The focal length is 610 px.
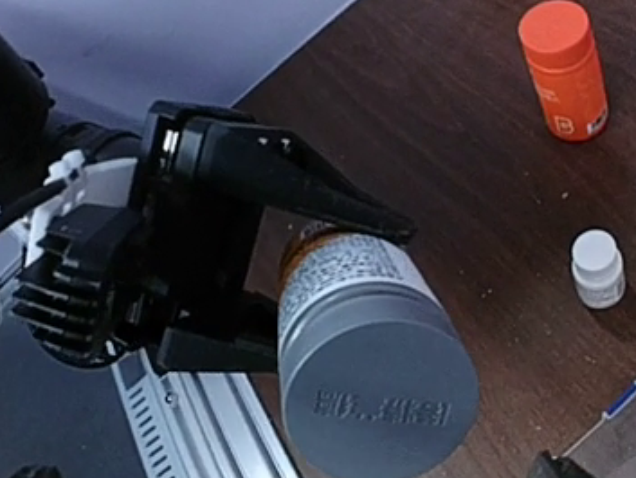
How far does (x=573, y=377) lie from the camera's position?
380mm

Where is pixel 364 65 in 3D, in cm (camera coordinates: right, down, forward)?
(5.0, -17.8, 61.5)

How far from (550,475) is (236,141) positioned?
15.5 cm

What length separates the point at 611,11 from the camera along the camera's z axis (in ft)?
1.61

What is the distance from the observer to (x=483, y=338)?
42.5 cm

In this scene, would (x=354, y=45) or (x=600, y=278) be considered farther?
(x=354, y=45)

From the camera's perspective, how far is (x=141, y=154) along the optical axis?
220 mm

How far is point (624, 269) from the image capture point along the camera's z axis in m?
0.39

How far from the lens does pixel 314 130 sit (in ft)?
2.00

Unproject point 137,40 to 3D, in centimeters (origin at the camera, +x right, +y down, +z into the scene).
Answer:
(-20.7, -22.6, 65.6)

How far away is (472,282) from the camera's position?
450 millimetres

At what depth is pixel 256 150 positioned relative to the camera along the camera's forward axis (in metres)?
0.21

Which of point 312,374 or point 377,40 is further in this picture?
point 377,40

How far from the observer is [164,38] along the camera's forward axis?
0.67 meters

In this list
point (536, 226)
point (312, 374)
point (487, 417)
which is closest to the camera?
point (312, 374)

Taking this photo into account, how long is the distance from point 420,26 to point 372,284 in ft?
1.65

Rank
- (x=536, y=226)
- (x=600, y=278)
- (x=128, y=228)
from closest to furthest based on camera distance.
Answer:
(x=128, y=228)
(x=600, y=278)
(x=536, y=226)

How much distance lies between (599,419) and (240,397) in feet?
0.94

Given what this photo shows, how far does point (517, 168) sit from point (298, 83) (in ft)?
0.92

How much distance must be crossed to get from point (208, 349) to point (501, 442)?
0.25 metres

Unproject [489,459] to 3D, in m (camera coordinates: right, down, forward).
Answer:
(0.115, 0.148, 0.383)

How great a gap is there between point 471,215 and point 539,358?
131mm

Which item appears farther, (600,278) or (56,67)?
(56,67)
